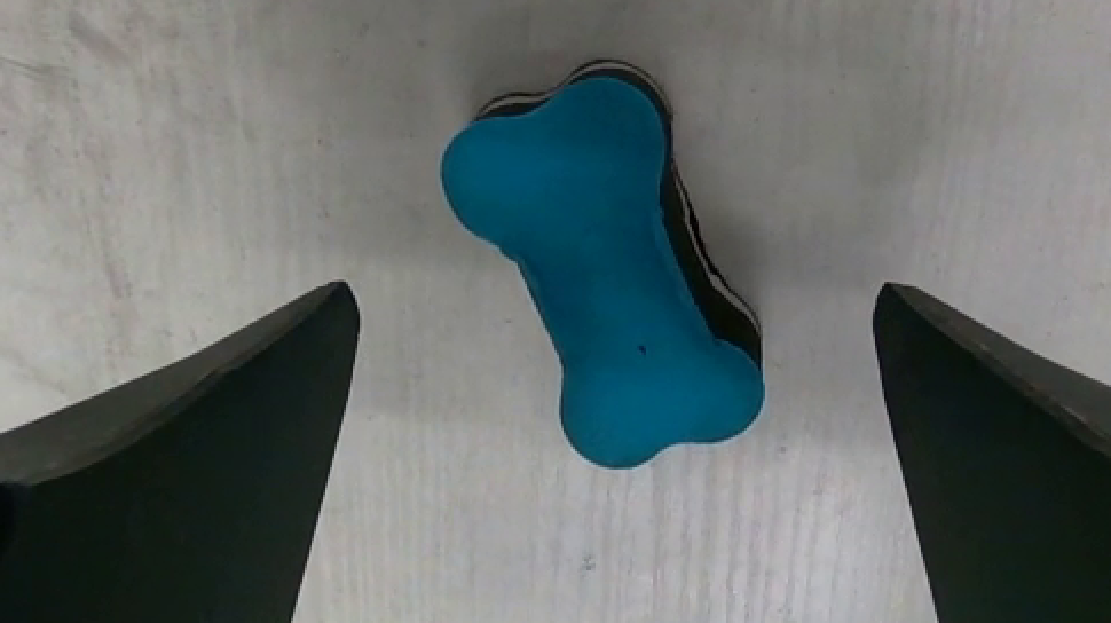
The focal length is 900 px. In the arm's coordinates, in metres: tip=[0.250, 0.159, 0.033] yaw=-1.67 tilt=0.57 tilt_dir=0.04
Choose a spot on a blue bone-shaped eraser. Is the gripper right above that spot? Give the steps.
Blue bone-shaped eraser: at (601, 275)
Going straight down, the gripper lands at: (616, 296)
Error right in the picture ≈ -0.002 m
Error up in the picture ≈ 0.004 m
Picture right, in the arm's axes = (cos(yaw), sin(yaw)) = (cos(-1.67), sin(-1.67)) = (-0.099, -0.995)
Picture up, in the arm's axes = (-sin(yaw), cos(yaw)) = (0.995, -0.099)
Move = error right * picture right + error up * picture up = -0.002 * (-0.099, -0.995) + 0.004 * (0.995, -0.099) = (0.004, 0.002) m
New position = tip + move = (0.250, 0.159) + (0.004, 0.002) = (0.254, 0.161) m
Distance to move = sqrt(0.004^2 + 0.002^2) = 0.004 m
Lined up (within 0.02 m)? 0.004 < 0.02, so yes
